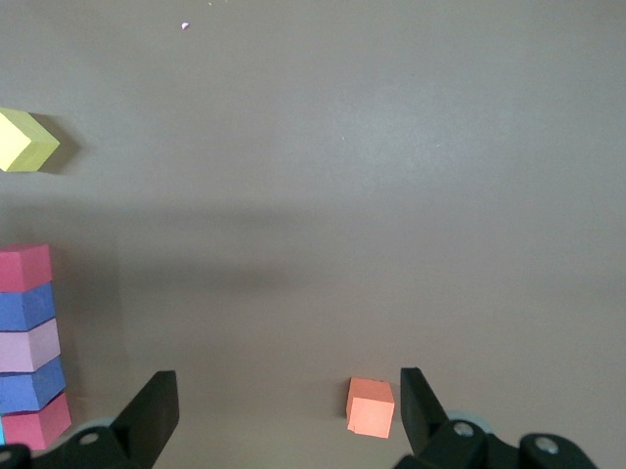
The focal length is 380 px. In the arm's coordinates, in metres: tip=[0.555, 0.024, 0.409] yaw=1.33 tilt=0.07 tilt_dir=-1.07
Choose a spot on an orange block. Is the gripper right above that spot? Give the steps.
Orange block: at (370, 398)
Where the gripper would land: (318, 231)
Gap right in the picture ≈ 0.073 m
Gap up in the picture ≈ -0.244 m
Picture right, in the arm's axes = (cos(yaw), sin(yaw)) = (cos(1.33), sin(1.33)) = (0.238, 0.971)
Picture up, in the arm's axes = (-sin(yaw), cos(yaw)) = (-0.971, 0.238)
Move = gap right * picture right + gap up * picture up = 0.073 * (0.238, 0.971) + (-0.244) * (-0.971, 0.238) = (0.254, 0.013) m
Goal = tip + move = (0.555, 0.024) + (0.254, 0.013) = (0.809, 0.037) m
Length of the move = sqrt(0.254^2 + 0.013^2) = 0.254 m
Lined up (within 0.02 m)? 0.254 >= 0.02, so no
